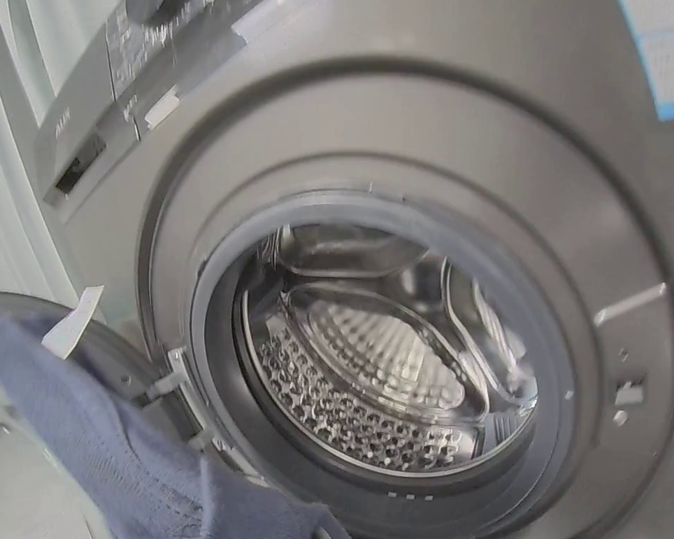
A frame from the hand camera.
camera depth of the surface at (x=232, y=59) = 21.4 centimeters
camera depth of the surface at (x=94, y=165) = 30.5 centimeters
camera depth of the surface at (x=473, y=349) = 52.3 centimeters
